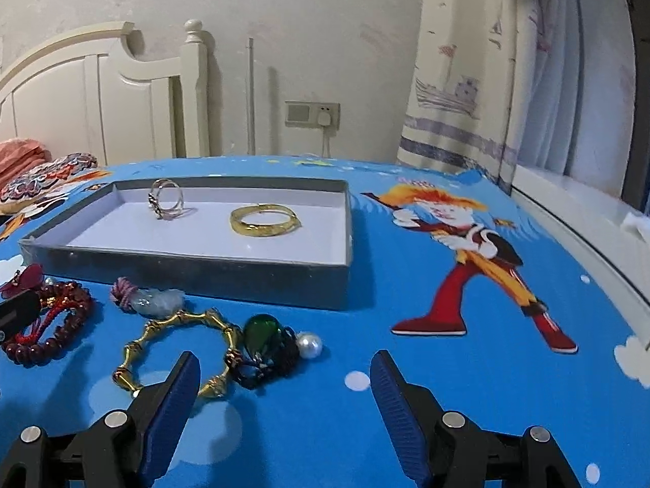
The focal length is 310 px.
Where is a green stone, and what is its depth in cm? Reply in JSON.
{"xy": [262, 330], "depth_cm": 16.8}
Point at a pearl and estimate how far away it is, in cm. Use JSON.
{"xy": [309, 344], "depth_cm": 15.7}
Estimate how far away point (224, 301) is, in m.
0.200
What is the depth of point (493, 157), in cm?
43.5
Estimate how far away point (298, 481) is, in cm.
10.5
